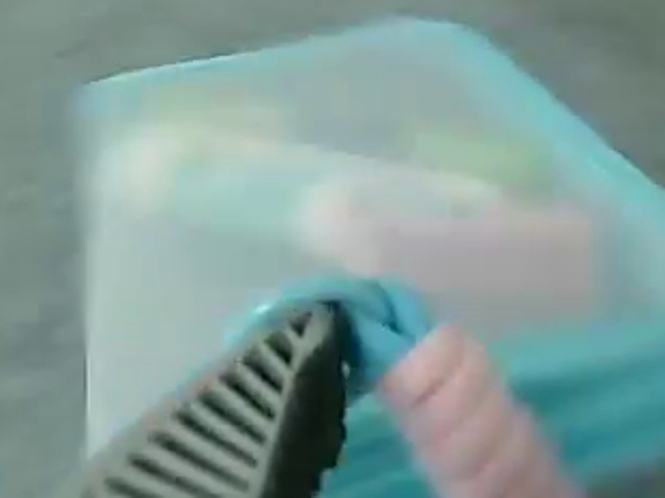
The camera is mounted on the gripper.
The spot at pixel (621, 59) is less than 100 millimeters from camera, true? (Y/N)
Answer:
N
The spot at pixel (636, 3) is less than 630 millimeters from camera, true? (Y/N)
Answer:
Y
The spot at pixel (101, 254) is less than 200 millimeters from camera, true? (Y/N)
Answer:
N
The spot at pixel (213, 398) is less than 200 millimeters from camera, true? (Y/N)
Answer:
Y
